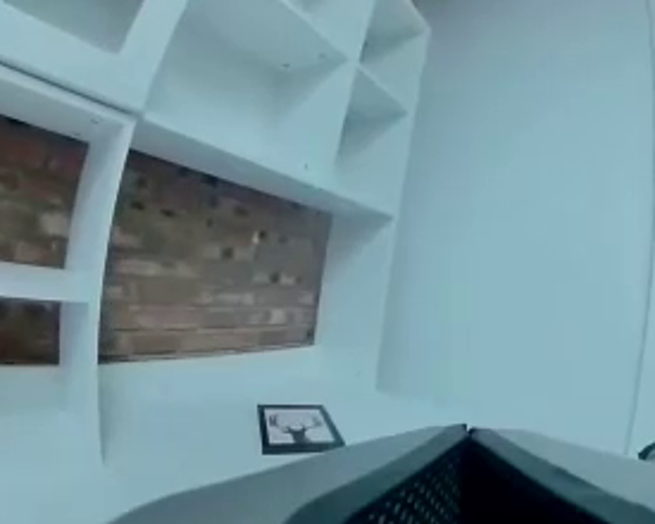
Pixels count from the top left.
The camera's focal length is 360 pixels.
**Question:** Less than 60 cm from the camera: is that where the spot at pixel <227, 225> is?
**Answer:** No.

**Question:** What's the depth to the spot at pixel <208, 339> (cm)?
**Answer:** 101.1 cm.

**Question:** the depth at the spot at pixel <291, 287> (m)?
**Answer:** 1.217 m.

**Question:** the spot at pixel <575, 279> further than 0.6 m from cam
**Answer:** Yes.

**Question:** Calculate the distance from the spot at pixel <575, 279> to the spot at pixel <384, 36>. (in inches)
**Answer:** 40.2 in.

